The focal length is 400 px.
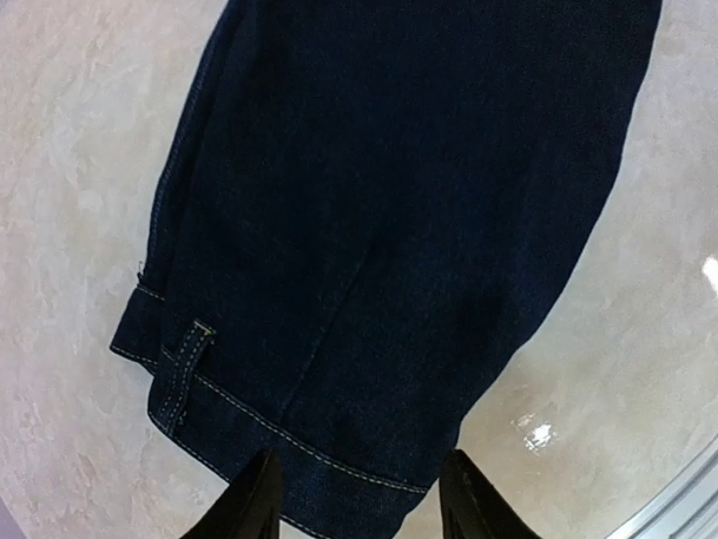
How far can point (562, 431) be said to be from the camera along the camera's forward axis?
178 mm

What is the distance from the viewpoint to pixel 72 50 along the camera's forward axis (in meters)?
0.23

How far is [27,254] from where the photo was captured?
23.1 centimetres

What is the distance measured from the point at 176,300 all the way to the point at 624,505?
0.27 metres

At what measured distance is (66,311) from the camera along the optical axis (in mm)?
223

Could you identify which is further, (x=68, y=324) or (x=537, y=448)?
(x=68, y=324)

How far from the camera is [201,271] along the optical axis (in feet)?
0.58

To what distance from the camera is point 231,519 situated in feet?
0.20

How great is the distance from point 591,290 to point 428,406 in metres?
0.10

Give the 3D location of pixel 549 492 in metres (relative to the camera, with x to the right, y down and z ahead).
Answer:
(0.103, 0.121, 0.178)

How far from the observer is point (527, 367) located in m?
0.18

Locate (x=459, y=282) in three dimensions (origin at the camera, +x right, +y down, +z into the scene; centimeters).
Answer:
(4.0, 0.5, 15.6)

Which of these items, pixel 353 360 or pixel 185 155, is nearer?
pixel 353 360

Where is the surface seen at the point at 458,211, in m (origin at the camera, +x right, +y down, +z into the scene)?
(0.041, -0.024, 0.163)

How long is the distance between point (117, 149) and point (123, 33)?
0.10 m

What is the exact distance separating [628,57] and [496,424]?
204 mm

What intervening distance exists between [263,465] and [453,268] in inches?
4.17

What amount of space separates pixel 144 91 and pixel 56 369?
20.3cm

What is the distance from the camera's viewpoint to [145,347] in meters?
0.19

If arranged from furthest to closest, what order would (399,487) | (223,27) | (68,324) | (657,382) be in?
(68,324) > (223,27) > (657,382) > (399,487)

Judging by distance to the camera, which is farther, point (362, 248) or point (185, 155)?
point (185, 155)

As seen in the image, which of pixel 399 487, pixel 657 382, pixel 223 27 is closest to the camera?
pixel 399 487

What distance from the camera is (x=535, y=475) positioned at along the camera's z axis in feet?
0.59
